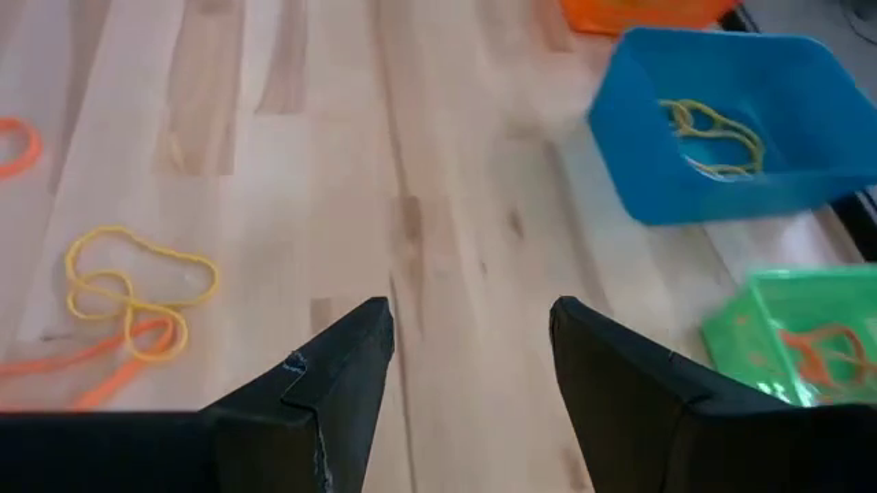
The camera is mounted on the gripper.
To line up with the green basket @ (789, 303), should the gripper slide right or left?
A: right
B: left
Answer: A
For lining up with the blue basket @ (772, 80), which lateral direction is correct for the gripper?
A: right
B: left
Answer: A
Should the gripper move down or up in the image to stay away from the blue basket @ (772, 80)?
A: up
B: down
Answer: B
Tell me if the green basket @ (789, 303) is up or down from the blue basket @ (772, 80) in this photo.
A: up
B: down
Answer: B
